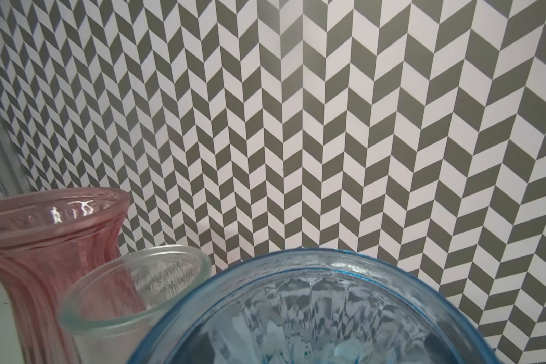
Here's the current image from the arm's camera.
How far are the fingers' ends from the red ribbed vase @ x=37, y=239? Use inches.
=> 6.3 in
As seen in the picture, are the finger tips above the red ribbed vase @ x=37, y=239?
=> no
